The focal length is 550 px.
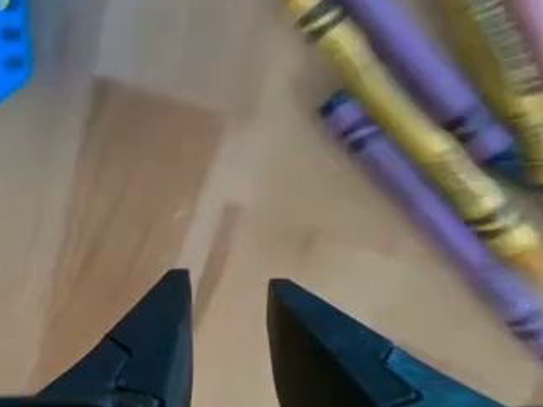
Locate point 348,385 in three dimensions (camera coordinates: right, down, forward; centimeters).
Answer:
(0.9, 2.2, 6.9)

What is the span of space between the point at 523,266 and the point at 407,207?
0.030 meters

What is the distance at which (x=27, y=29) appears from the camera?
5.30 inches

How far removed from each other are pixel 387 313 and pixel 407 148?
0.045 meters

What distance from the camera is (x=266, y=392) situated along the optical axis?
16.1cm

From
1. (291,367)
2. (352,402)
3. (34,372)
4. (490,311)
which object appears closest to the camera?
(352,402)

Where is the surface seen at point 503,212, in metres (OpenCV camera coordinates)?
(0.052, 0.002, 0.133)

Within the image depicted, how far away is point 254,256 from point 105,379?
89mm

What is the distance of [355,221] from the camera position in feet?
0.470

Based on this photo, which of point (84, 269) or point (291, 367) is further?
point (84, 269)

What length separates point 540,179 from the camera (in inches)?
5.12

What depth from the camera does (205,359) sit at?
6.32 inches

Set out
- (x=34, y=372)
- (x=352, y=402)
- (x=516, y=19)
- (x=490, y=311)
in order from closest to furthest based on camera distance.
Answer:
(x=352, y=402), (x=516, y=19), (x=490, y=311), (x=34, y=372)

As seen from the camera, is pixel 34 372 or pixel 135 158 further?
pixel 34 372

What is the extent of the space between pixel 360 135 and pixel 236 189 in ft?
0.114

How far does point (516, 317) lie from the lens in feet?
0.458

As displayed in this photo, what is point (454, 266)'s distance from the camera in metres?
0.142

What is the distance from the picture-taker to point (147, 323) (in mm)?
78

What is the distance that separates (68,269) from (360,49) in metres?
0.103

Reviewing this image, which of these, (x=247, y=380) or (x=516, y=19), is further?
(x=247, y=380)

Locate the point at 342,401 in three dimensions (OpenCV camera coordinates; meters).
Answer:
(0.009, 0.025, 0.071)

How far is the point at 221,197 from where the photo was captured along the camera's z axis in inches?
5.74
